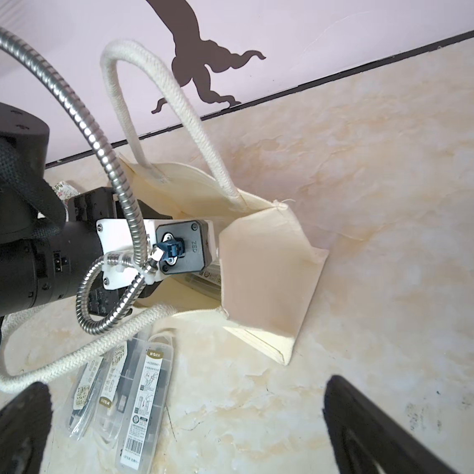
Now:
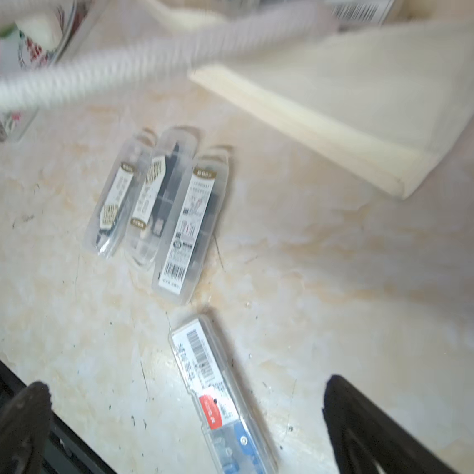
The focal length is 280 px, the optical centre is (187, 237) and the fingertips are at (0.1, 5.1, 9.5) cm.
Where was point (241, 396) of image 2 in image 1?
out of view
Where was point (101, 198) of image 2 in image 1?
[77, 380]
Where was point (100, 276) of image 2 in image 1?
[70, 460]
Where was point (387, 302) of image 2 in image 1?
[293, 453]
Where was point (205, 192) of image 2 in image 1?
[155, 370]
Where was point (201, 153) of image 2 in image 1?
[153, 336]
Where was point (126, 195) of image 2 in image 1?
[96, 376]
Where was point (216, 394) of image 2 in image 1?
out of view
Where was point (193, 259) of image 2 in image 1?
[148, 432]
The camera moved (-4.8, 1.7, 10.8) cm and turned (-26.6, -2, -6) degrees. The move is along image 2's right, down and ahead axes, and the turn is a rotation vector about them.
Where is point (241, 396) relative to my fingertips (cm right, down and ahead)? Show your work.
In image 1: out of view, so can't triangulate
Depth by eye ≈ 22.4 cm
Right of the camera ≈ 4.3 cm
Down from the camera ≈ 11.9 cm
From the fingertips = (right, down, depth) - fingertips = (4.3, 11.9, 22.4) - (0.1, 5.1, 9.5) = (4.2, 6.8, 12.9) cm
Between the fingers? no
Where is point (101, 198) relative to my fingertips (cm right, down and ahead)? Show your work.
In image 1: (77, 380)
Lens distortion: small, but non-square pixels can throw off triangulation
Depth by eye ≈ 31.8 cm
Right of the camera ≈ -9.7 cm
Down from the camera ≈ -4.0 cm
From the fingertips = (right, down, depth) - fingertips = (-9.7, -4.0, 31.8) - (0.1, 5.1, 9.5) = (-9.8, -9.1, 22.3) cm
Between the fingers? no
